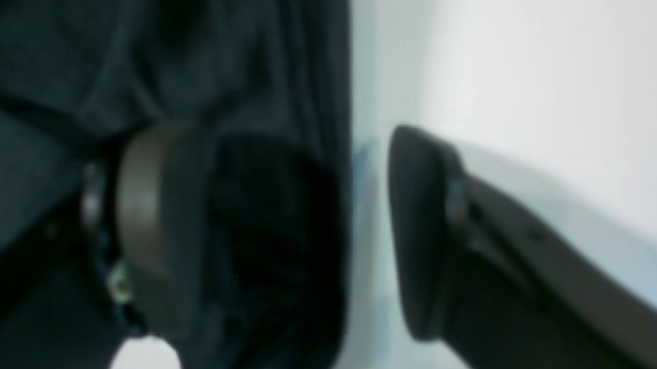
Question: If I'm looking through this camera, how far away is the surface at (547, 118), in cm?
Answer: 13 cm

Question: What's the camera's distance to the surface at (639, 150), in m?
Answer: 0.13 m

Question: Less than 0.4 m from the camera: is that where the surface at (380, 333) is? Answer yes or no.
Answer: yes

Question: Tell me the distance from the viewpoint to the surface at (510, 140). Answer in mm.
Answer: 129 mm

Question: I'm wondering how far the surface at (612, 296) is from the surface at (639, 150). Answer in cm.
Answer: 8 cm

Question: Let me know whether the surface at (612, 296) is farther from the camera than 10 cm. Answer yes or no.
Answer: no

